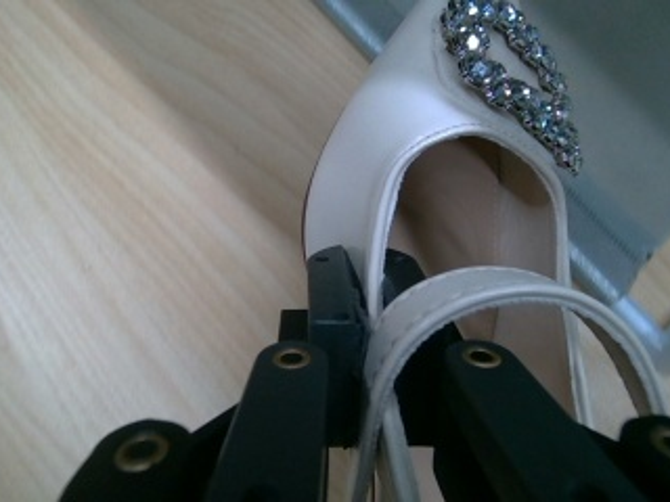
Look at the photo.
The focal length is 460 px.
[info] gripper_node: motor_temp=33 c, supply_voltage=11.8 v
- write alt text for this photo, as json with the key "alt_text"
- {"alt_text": "a black gripper holding the edge of a white shoe with a rhinestone ornament, above a light wood-grain surface"}
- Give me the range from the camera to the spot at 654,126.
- 0.215 m
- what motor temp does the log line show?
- the motor temp is 33 c.
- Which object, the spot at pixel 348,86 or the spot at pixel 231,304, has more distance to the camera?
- the spot at pixel 348,86
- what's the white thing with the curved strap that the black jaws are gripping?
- a white shoe
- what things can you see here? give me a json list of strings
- ["white shoe with a strap", "rhinestone ornament", "black gripper", "light wood-grain surface", "grey object with a tube-like edge"]
